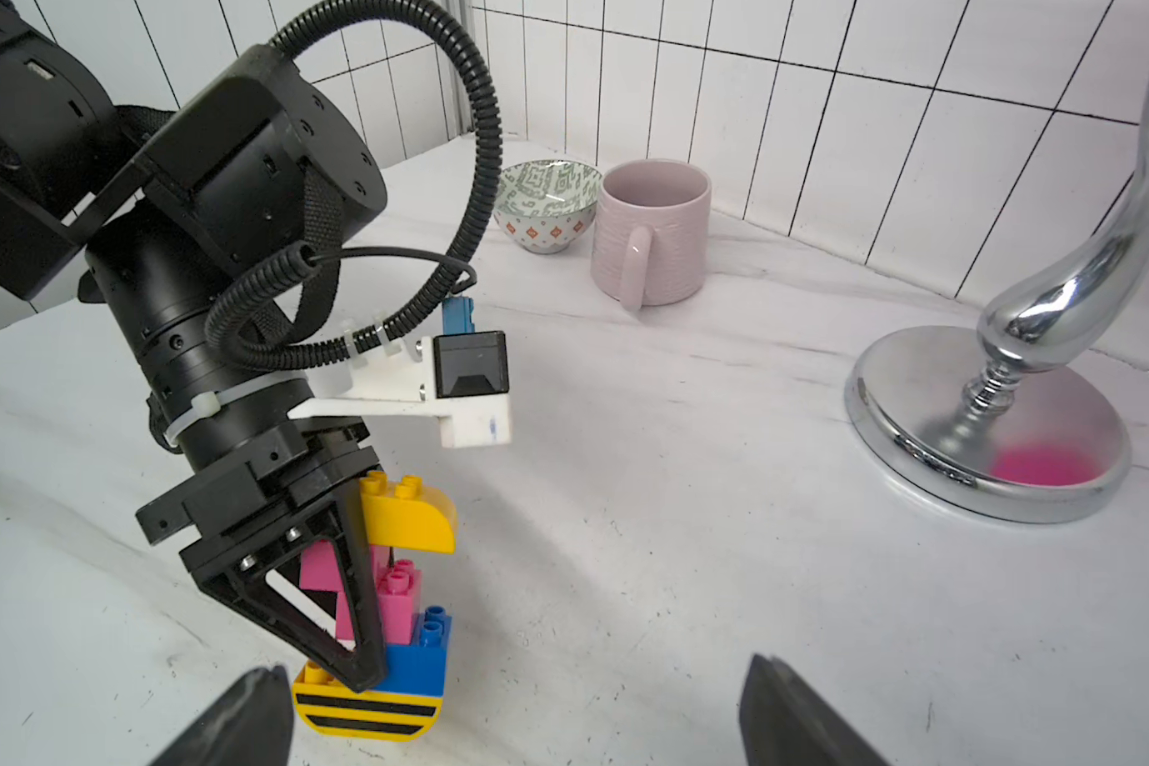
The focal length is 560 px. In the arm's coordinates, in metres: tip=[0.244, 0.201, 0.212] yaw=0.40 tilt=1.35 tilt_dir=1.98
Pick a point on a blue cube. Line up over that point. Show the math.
Blue cube: at (418, 659)
Spot straight below the gripper: below the image
Error right in the image ≈ -0.047 m
Error up in the image ≈ 0.074 m
Image right, in the arm's axes = (cos(yaw), sin(yaw)) = (cos(0.40), sin(0.40)) = (0.921, 0.389)
Image up, in the arm's axes = (-sin(yaw), cos(yaw)) = (-0.389, 0.921)
Move = error right · image right + error up · image up = -0.047 · (0.921, 0.389) + 0.074 · (-0.389, 0.921) = (-0.072, 0.050) m
Target = tip + move = (0.244, 0.201) + (-0.072, 0.050) = (0.172, 0.251) m
Distance to move = √((-0.072)² + 0.050²) = 0.088 m
Lined up before the move (within 0.02 m)? 0.088 ≥ 0.02, so no
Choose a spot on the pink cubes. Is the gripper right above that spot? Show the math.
Pink cubes: at (397, 583)
Spot straight below the gripper: below the image
Error right in the image ≈ -0.054 m
Error up in the image ≈ 0.092 m
Image right, in the arm's axes = (cos(yaw), sin(yaw)) = (cos(0.40), sin(0.40)) = (0.921, 0.389)
Image up, in the arm's axes = (-sin(yaw), cos(yaw)) = (-0.389, 0.921)
Move = error right · image right + error up · image up = -0.054 · (0.921, 0.389) + 0.092 · (-0.389, 0.921) = (-0.086, 0.064) m
Target = tip + move = (0.244, 0.201) + (-0.086, 0.064) = (0.158, 0.265) m
Distance to move = √((-0.086)² + 0.064²) = 0.107 m
Lined up (within 0.02 m)? 0.107 ≥ 0.02, so no
